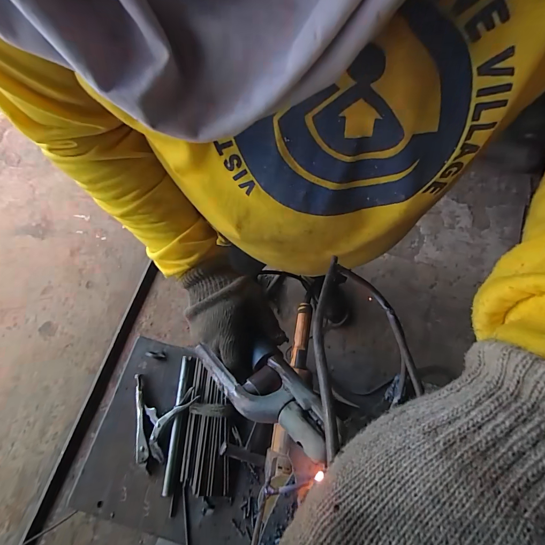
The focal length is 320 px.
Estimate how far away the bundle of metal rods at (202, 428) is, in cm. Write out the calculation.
Edges: (200, 361), (196, 497)
True span across the line of sight ≈ 26.3 cm
Span in the image = √((200 - 196)² + (497 - 361)²) = 136 px
Depth = focal length × true span / span in the image = 320 × 26.3 / 136 = 61.9 cm
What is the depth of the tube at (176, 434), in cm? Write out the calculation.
Edges: (188, 357), (167, 497)
True span across the line of sight ≈ 27.4 cm
Span in the image = √((188 - 167)² + (497 - 357)²) = 142 px
Depth = focal length × true span / span in the image = 320 × 27.4 / 142 = 61.7 cm
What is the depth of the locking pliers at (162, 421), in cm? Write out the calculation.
Edges: (140, 374), (140, 465)
True span across the line of sight ≈ 17.6 cm
Span in the image = 465 - 374 = 91 px
Depth = focal length × true span / span in the image = 320 × 17.6 / 91 = 61.9 cm
